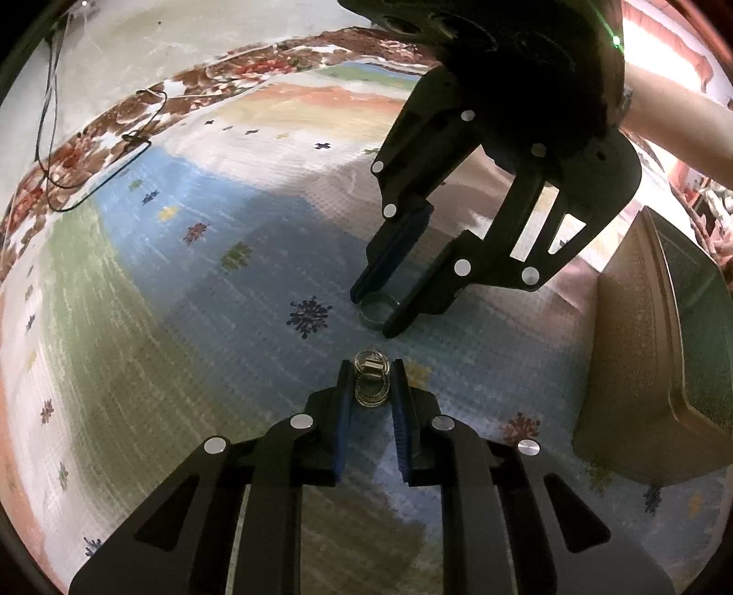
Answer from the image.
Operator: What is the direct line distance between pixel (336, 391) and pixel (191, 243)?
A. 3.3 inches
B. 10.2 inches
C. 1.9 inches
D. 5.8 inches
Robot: D
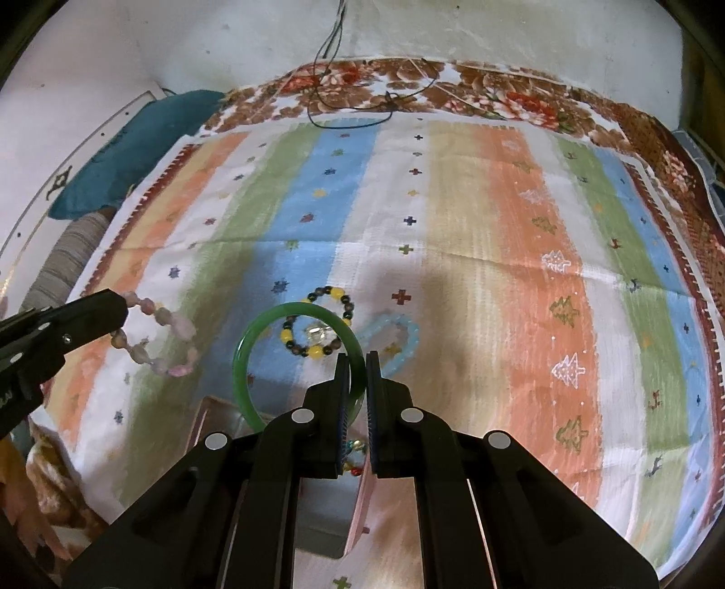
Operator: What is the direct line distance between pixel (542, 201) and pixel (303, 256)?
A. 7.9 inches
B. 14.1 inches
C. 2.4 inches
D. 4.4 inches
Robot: B
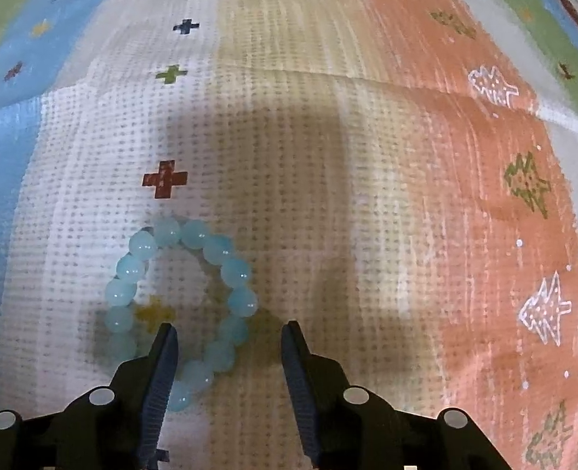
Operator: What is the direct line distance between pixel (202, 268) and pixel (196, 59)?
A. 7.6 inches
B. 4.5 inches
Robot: B
